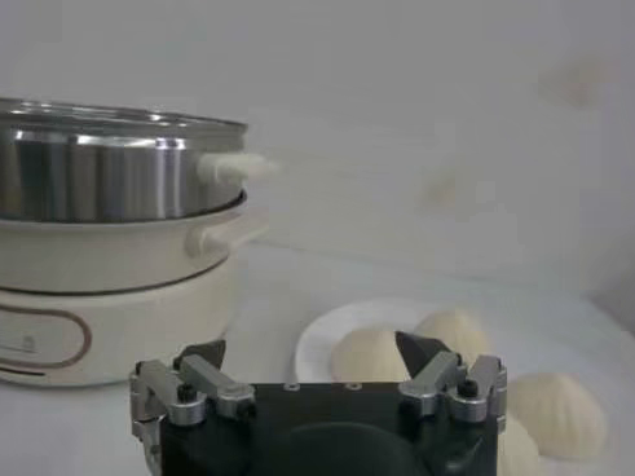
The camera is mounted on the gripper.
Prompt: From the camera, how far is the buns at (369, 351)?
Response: roughly 38.2 centimeters

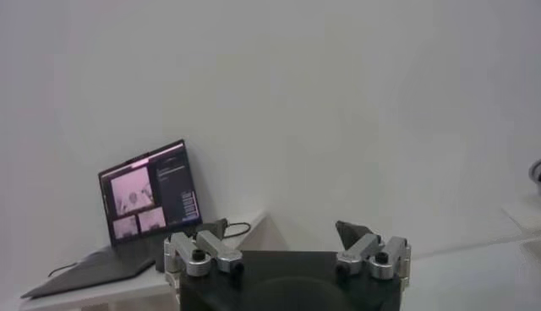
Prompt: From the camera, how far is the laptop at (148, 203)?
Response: roughly 89.0 centimeters

